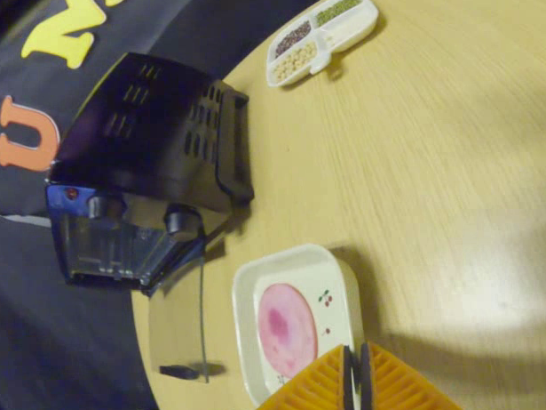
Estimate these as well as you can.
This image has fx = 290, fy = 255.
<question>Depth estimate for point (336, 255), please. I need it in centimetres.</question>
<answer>About 18.8 centimetres.</answer>
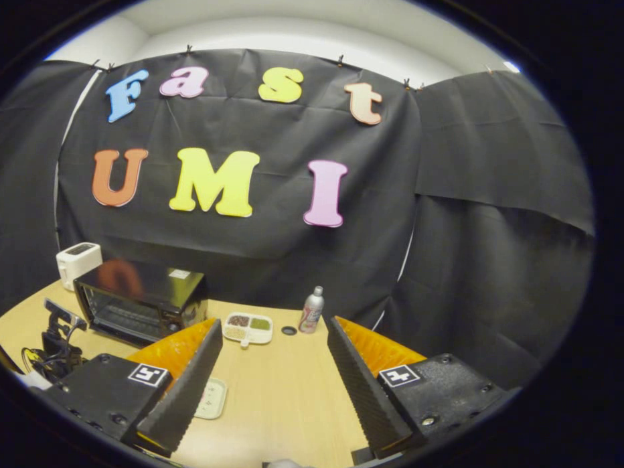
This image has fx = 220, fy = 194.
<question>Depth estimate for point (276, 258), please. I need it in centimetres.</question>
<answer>About 82.3 centimetres.</answer>
